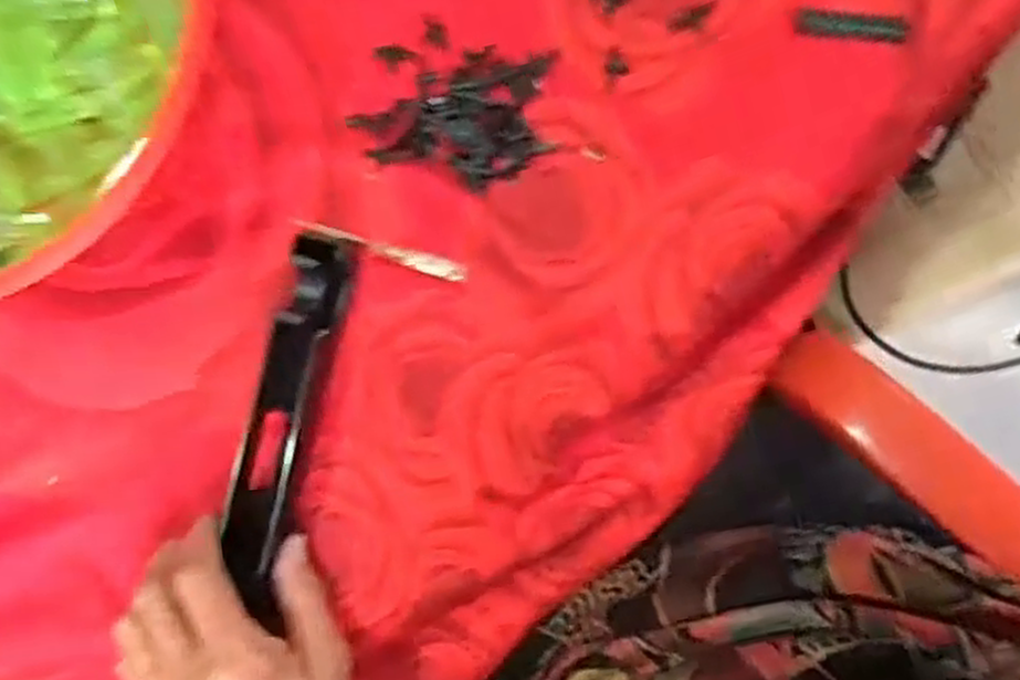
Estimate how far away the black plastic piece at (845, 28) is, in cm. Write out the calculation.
Edge pixels: (793, 21), (909, 32)
True size ≈ 4.9 cm
Size in pixels = √((909 - 793)² + (32 - 21)²) = 117 px
Focal length ≈ 870 px
Depth = focal length × true size / size in pixels = 870 × 4.9 / 117 = 36.4 cm
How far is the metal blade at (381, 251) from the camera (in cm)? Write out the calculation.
Edge pixels: (295, 224), (467, 273)
True size ≈ 8.0 cm
Size in pixels = √((467 - 295)² + (273 - 224)²) = 179 px
Depth = focal length × true size / size in pixels = 870 × 8.0 / 179 = 38.9 cm
